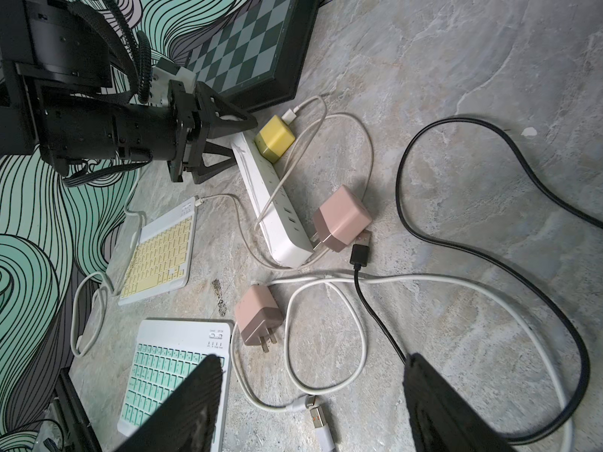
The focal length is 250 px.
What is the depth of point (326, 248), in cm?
25.7
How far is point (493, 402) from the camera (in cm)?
15.6
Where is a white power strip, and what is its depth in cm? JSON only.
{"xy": [276, 206], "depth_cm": 26.2}
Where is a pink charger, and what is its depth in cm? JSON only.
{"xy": [342, 217], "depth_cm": 22.4}
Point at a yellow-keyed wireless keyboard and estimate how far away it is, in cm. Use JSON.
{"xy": [160, 254], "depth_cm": 46.9}
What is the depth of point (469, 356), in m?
0.169
